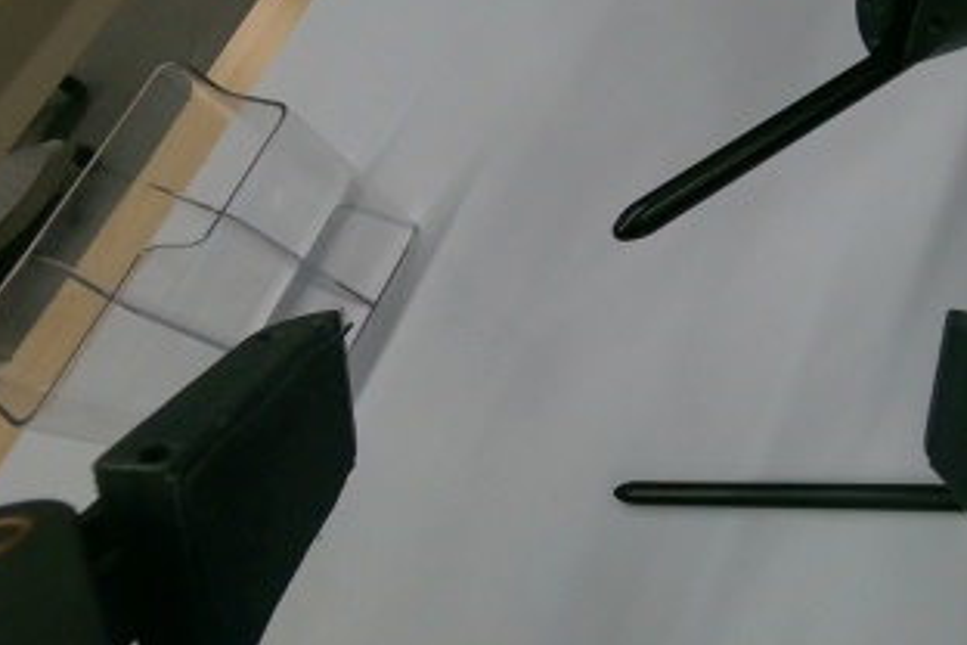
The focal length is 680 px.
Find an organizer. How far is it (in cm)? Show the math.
Location: (221, 231)
Endpoints: (87, 438), (309, 132)
Span in the image = √((309 − 87)² + (438 − 132)²) = 378 px
Physical span ≈ 12.3 cm
Depth = focal length × physical span ÷ span in the image = 680 × 12.3 ÷ 378 = 22.1 cm
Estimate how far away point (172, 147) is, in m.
0.254
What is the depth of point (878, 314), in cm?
21.6
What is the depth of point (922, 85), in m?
0.241
